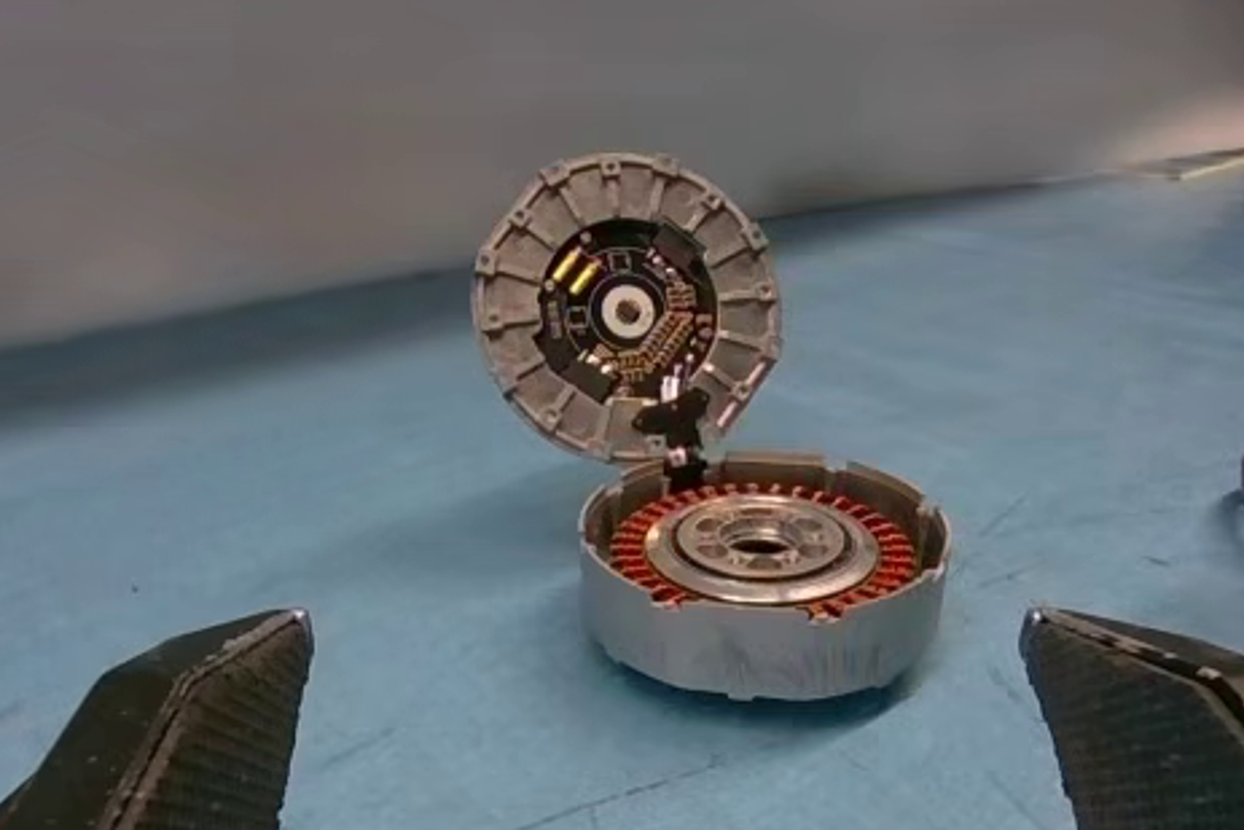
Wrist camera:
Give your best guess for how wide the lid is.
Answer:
approximately 8.5 centimetres
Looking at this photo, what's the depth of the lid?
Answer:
approximately 30.3 centimetres
